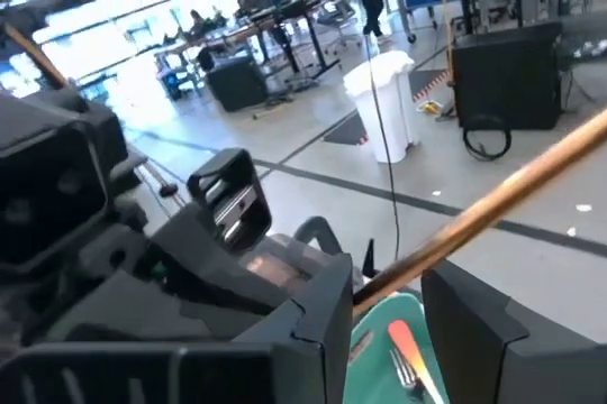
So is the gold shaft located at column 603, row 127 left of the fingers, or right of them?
right
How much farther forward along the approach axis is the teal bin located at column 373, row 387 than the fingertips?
19.2 cm
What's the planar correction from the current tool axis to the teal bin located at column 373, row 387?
right by 0.7 cm / down by 26.0 cm
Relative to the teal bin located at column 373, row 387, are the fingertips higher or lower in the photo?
higher
